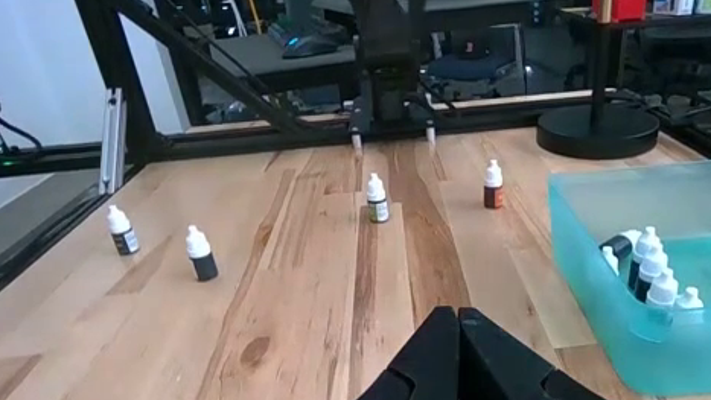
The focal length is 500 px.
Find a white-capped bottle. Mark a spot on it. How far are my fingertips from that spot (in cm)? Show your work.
Where the fingertips would meet: at (460, 326), depth ≈ 10.9 cm
White-capped bottle: at (119, 224), depth ≈ 46.6 cm
Ahead = object depth − fingertip depth = 46.6 − 10.9 = 35.7 cm
Right of the fingertips ≈ -28.8 cm
Down from the fingertips ≈ -3.5 cm
Straight-line distance = √(ahead² + right² + down²) = √(35.7² + (-28.8)² + (-3.5)²) = 46.0 cm
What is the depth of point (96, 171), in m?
0.739
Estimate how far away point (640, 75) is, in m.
3.330
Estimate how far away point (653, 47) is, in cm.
324.4
